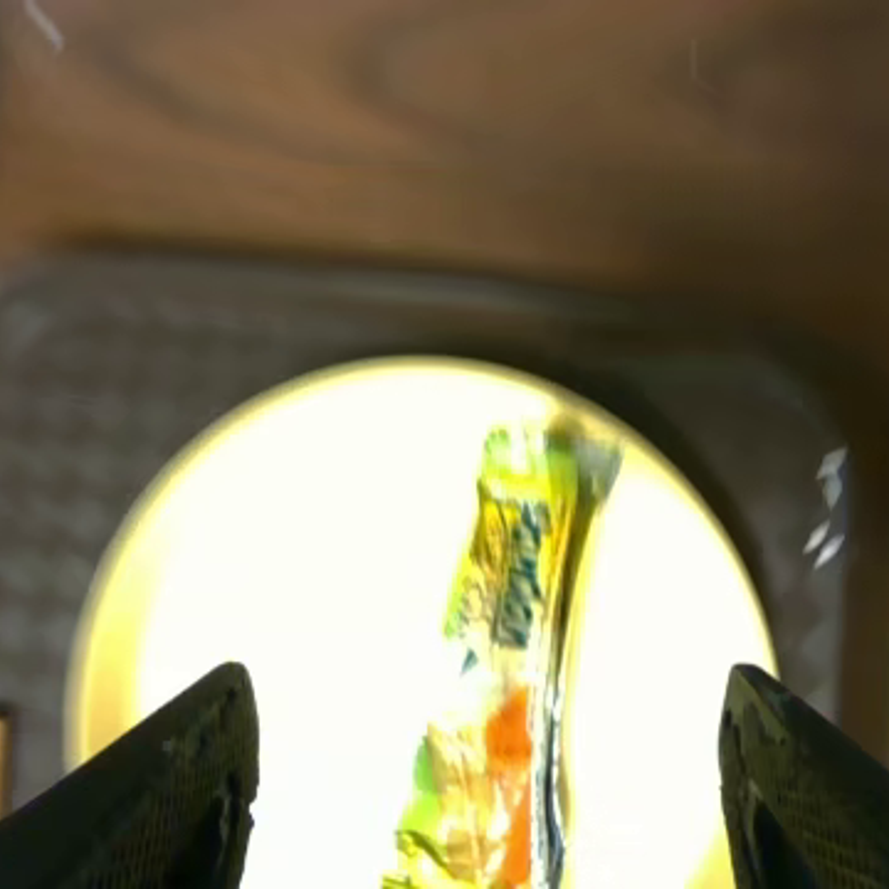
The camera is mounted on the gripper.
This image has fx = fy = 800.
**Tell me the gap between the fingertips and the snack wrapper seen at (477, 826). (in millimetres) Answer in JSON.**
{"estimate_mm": 132}

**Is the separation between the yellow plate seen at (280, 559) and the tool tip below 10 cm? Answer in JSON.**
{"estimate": false}

